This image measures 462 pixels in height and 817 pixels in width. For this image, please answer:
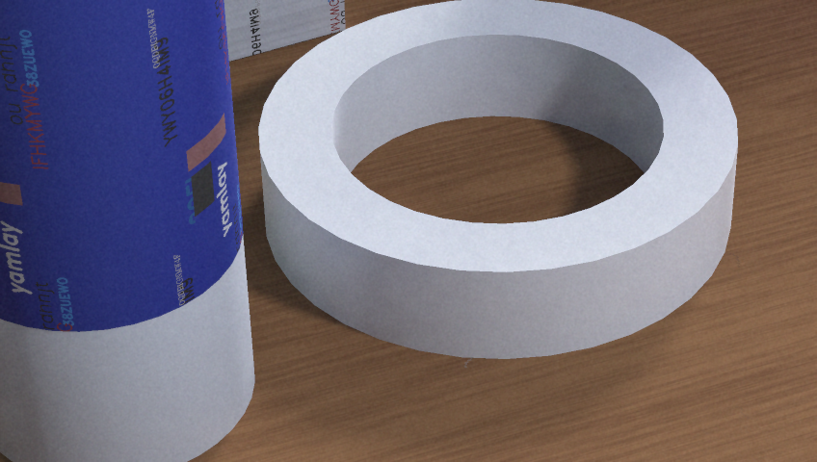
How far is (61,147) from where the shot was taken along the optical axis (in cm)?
39.8

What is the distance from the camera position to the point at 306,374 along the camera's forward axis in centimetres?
47.3

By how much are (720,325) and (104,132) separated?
0.15m

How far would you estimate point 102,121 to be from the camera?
396 millimetres

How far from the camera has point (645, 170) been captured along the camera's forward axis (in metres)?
0.53

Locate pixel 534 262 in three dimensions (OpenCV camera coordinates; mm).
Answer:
(26, 7, 464)

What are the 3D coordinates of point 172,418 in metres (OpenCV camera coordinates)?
(-0.047, 0.038, 0.444)

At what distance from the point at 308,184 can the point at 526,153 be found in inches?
2.80

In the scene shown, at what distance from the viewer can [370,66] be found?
0.53 m

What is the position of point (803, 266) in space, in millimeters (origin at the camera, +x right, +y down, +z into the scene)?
(89, 8, 500)

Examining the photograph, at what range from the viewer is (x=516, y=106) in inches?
21.55

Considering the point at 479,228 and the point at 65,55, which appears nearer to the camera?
the point at 65,55

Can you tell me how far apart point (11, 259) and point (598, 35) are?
0.581 feet

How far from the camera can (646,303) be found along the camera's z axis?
48.0 cm

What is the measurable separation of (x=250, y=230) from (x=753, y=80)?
138 mm

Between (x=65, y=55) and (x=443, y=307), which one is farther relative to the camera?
(x=443, y=307)

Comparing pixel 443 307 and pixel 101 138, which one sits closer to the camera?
pixel 101 138

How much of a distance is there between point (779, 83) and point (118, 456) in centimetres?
20.8

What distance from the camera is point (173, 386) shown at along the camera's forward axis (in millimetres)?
439

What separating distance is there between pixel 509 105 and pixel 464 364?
0.10 metres

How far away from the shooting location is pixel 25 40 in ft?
1.26
